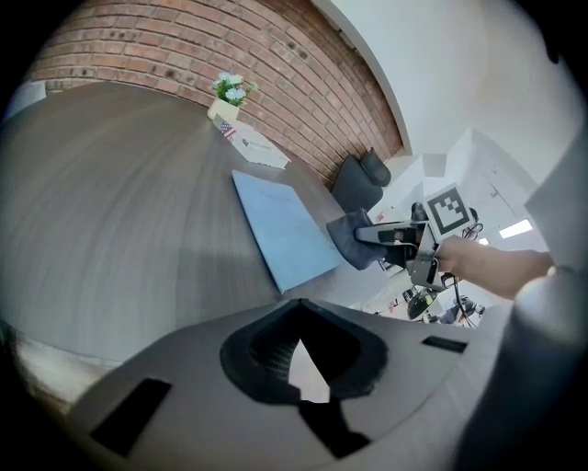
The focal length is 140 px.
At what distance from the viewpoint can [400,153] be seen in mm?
973

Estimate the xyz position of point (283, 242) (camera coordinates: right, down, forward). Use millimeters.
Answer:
(-17, 14, 189)

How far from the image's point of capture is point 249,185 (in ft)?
0.733

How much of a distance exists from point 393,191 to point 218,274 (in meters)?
1.450

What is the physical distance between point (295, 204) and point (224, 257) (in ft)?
0.628

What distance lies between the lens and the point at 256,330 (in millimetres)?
60

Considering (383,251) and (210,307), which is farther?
(383,251)

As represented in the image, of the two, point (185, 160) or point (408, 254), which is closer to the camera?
point (185, 160)

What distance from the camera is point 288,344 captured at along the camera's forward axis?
8.7 centimetres

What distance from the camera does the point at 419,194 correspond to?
1348 mm

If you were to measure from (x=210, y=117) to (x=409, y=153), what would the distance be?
1418mm

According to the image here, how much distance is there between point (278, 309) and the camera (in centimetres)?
8.8

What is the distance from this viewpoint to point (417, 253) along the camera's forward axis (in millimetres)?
168

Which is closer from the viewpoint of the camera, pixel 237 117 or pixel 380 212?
pixel 237 117

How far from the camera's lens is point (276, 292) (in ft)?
0.464

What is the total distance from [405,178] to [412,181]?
183mm

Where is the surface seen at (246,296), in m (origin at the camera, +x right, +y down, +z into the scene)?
(-0.046, 0.060, 0.119)

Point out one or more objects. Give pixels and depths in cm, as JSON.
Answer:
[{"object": "cloth", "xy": [352, 240], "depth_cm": 25.4}, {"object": "notebook", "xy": [285, 231], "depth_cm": 20.7}]
